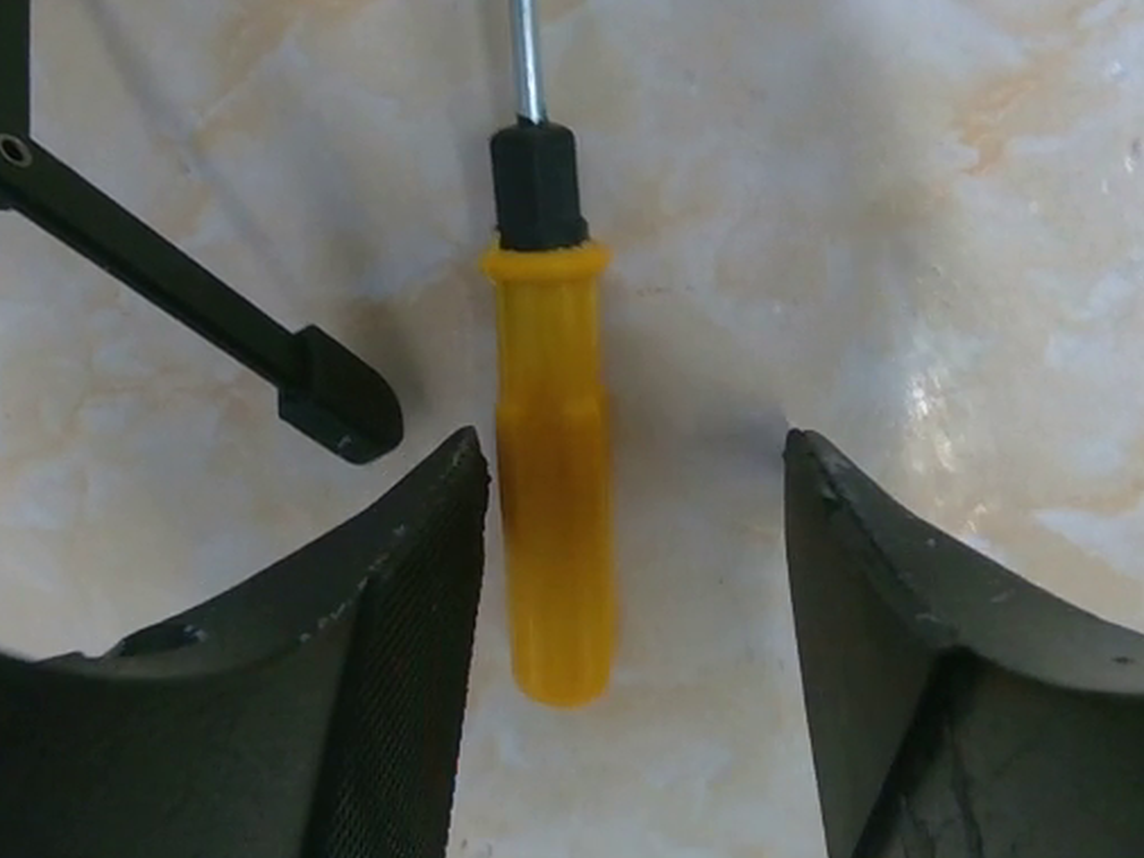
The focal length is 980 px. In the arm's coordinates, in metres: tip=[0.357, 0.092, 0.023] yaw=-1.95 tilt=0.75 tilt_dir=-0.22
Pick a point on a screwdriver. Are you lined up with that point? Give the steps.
Screwdriver: pixel (553, 444)
Going straight down, the gripper lands at: (644, 447)
Error right in the picture ≈ -0.010 m
Error up in the picture ≈ 0.004 m
Picture right, in the arm's axes = (cos(yaw), sin(yaw)) = (cos(-1.95), sin(-1.95)) = (-0.370, -0.929)
Picture up, in the arm's axes = (-sin(yaw), cos(yaw)) = (0.929, -0.370)
Move = error right × picture right + error up × picture up = -0.010 × (-0.370, -0.929) + 0.004 × (0.929, -0.370) = (0.007, 0.008) m
Goal = tip + move = (0.357, 0.092) + (0.007, 0.008) = (0.364, 0.100) m
Length of the move = √(0.007² + 0.008²) = 0.011 m
Lined up (within 0.02 m)? 0.011 < 0.02, so yes
